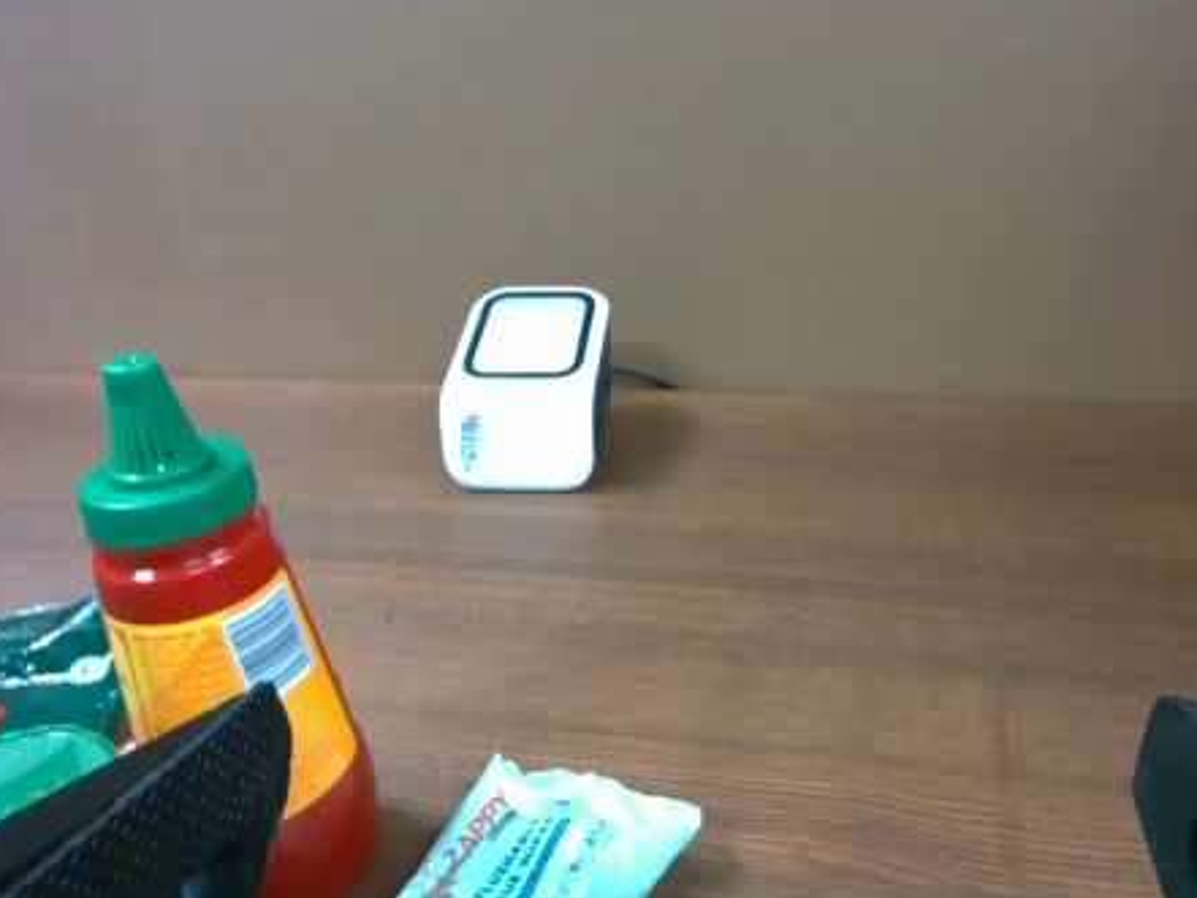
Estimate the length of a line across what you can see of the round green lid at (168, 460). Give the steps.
Actual size ≈ 4.1 cm
Endpoints: (168, 383), (168, 543)
Apparent size = 543 - 383 = 160 px
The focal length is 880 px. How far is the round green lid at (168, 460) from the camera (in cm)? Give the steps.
Depth = focal length × actual size / apparent size = 880 × 4.1 / 160 = 22.5 cm
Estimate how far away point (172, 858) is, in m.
0.076
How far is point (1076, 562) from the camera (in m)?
0.442
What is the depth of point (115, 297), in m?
0.669
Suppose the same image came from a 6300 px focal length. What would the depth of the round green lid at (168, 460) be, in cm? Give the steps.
Depth = focal length × actual size / apparent size = 6300 × 4.1 / 160 = 161.4 cm
